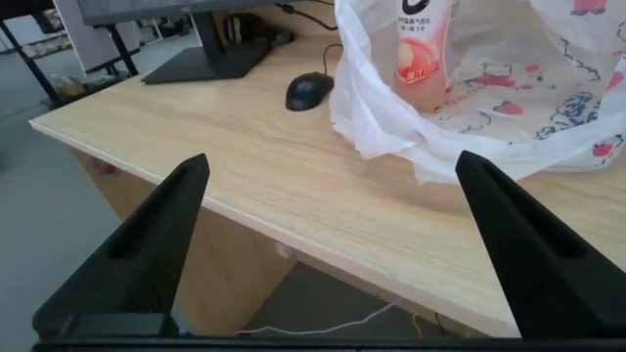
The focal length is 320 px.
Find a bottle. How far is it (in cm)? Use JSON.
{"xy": [424, 68], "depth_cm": 35.1}
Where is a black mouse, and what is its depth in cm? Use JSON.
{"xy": [309, 88], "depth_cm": 44.5}
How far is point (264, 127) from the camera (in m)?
0.43
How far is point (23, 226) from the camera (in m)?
2.02
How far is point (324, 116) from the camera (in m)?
0.42
